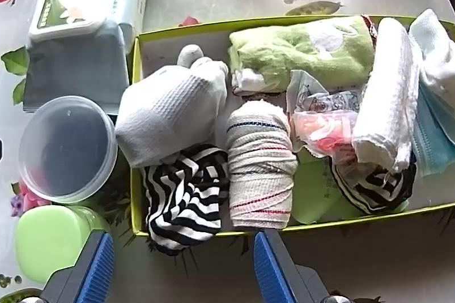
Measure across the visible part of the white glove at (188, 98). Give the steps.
Actual span ≈ 8.9 cm
Edges: (119, 147), (227, 71)
Span in pixels = √((227 - 119)² + (147 - 71)²) = 132 px
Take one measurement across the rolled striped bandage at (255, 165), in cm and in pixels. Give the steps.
Actual span ≈ 4.3 cm
Edges: (228, 167), (296, 163)
Span in pixels = √((296 - 228)² + (167 - 163)²) = 68 px
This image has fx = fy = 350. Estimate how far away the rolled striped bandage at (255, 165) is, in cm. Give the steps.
Distance from the camera = focal length · actual span / span in pixels = 350 · 4.3 / 68 = 22.1 cm
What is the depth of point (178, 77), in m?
0.214
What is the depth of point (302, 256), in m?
0.228
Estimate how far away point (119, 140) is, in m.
0.211
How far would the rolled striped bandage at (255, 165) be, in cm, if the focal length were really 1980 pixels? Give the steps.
Distance from the camera = focal length · actual span / span in pixels = 1980 · 4.3 / 68 = 125.2 cm
